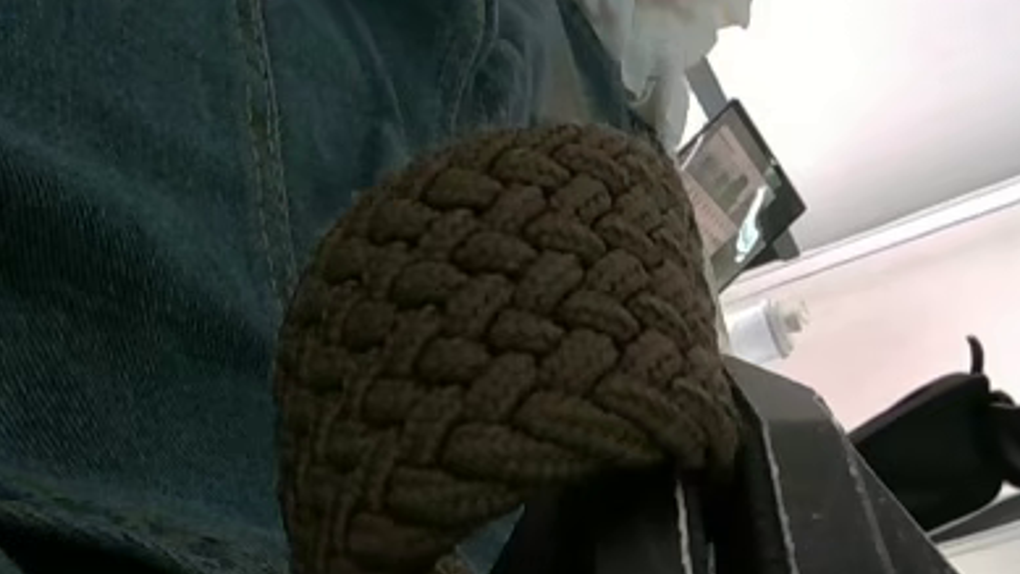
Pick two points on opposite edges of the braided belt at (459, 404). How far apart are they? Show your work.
Actual size ≈ 4.5 cm
Edges: (292, 555), (686, 201)
Size in the image = √((686 - 292)² + (555 - 201)²) = 530 px
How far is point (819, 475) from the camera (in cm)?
7.3
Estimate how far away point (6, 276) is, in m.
0.13
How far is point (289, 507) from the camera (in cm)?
7.9
